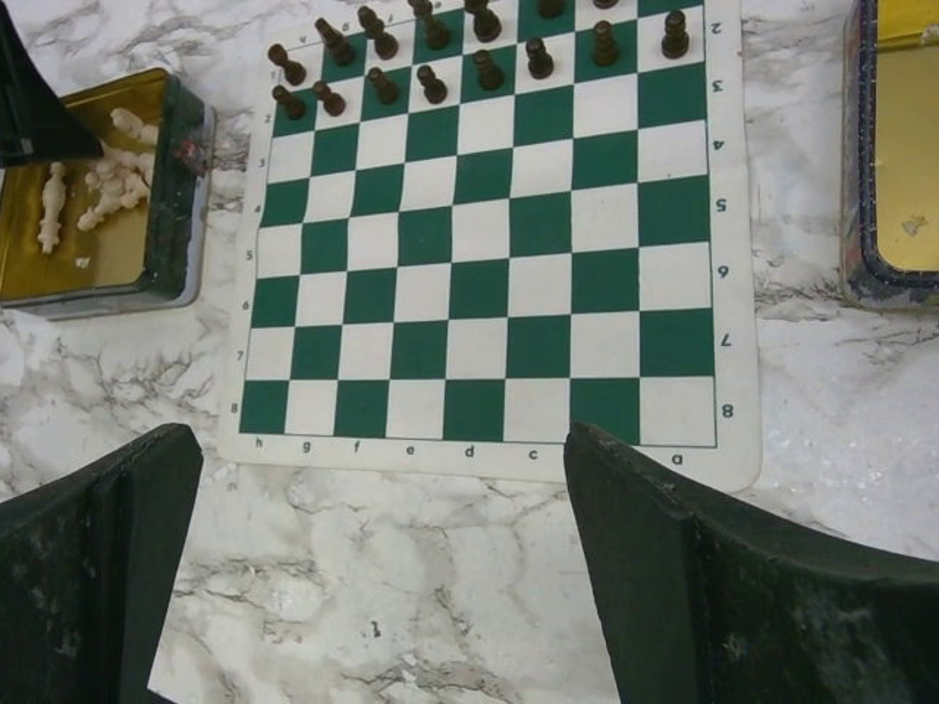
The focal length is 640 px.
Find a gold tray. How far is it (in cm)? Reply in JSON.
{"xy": [28, 275], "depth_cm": 53.3}
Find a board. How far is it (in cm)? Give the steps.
Pixel: (495, 238)
Edges: (238, 244), (748, 244)
Size in the image = 748 − 238 = 510 px
Physical size ≈ 33.1 cm
Distance = focal length × physical size / size in the image = 640 × 33.1 / 510 = 41.5 cm
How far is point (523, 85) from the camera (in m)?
0.41
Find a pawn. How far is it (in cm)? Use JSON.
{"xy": [335, 103], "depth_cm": 45.2}
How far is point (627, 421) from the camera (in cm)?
34.2
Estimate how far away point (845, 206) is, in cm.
31.1
